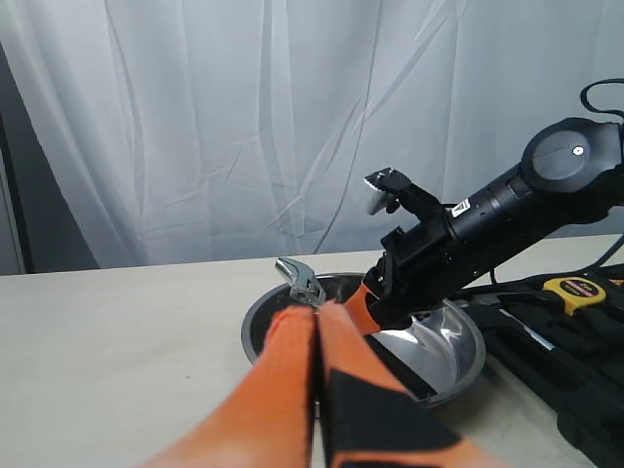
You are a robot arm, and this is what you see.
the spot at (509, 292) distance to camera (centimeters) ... 56.7
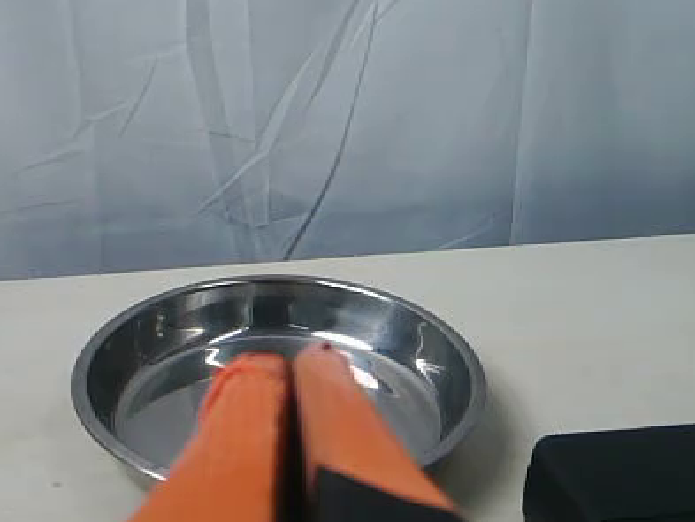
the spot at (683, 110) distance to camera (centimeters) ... 74.3
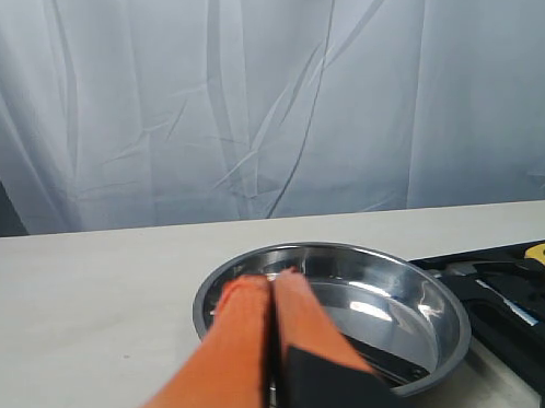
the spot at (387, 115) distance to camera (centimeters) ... 70.5
